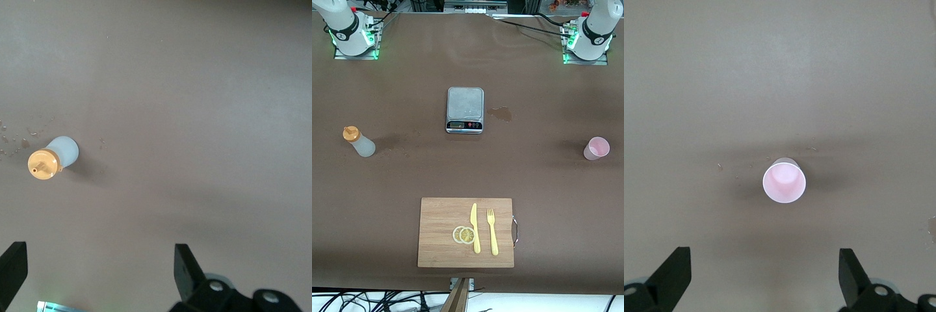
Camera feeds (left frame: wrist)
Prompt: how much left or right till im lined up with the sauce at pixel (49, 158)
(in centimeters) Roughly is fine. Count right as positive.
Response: -11

